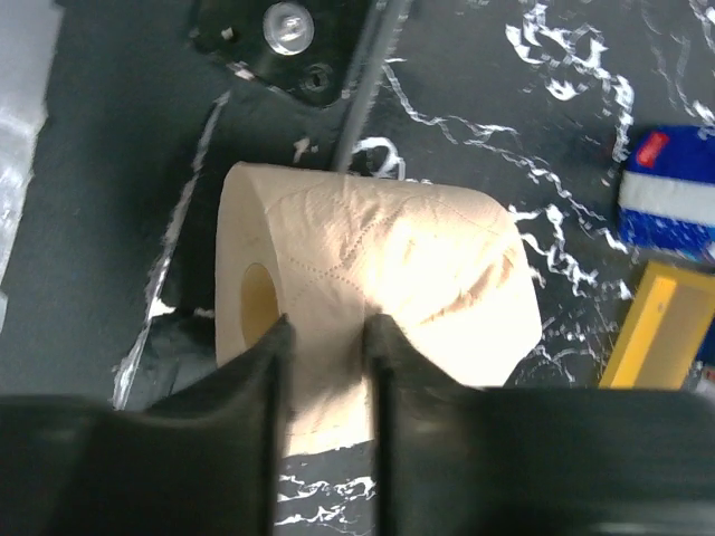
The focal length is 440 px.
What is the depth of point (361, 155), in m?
0.229
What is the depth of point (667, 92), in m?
0.359
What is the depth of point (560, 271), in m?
0.358
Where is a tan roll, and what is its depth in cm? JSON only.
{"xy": [329, 250], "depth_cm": 13.5}
